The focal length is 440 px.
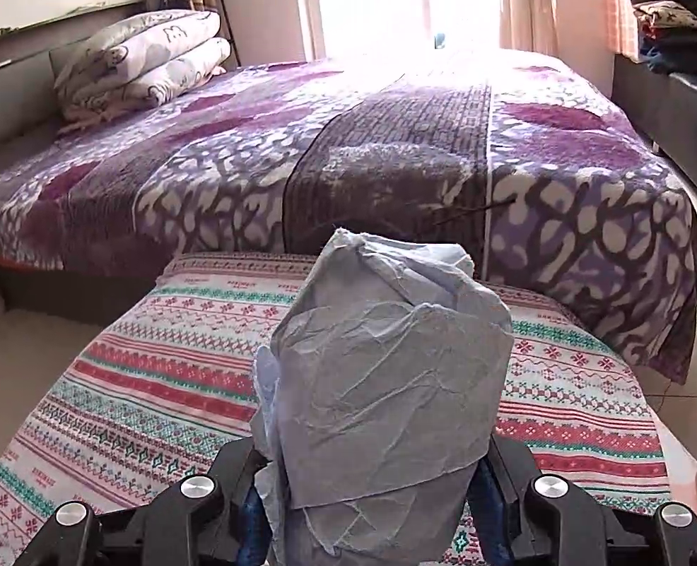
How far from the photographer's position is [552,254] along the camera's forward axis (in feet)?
1.528

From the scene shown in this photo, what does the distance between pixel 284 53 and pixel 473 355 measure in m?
2.788

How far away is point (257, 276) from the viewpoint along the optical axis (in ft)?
1.723

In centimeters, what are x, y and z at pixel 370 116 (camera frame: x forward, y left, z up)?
(71.8, -3.4, 28.9)

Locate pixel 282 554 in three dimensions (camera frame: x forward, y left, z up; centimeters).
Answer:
(8.2, 1.6, -6.0)

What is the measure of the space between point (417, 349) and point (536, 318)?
0.369 meters

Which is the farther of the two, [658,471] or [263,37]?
[263,37]

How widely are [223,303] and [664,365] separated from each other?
556mm

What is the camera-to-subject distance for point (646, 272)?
0.413 metres

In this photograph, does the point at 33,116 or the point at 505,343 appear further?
the point at 33,116

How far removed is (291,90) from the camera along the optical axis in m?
1.152

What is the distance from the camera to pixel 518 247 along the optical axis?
1.573 ft

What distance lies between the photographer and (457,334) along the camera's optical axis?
0.085 meters

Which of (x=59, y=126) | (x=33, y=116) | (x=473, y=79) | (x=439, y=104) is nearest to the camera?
(x=439, y=104)

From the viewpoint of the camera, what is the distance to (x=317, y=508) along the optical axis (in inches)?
3.18

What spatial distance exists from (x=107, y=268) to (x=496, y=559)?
82.2 centimetres

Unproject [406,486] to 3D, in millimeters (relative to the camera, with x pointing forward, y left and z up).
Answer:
(79, -11, -40)

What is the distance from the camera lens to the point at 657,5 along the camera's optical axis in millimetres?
1093

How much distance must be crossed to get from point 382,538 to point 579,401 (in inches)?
12.08

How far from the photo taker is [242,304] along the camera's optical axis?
18.76 inches

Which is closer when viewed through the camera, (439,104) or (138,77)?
(439,104)

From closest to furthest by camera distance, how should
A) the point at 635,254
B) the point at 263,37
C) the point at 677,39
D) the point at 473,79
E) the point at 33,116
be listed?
the point at 635,254 → the point at 473,79 → the point at 677,39 → the point at 33,116 → the point at 263,37

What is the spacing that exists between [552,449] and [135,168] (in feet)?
2.619
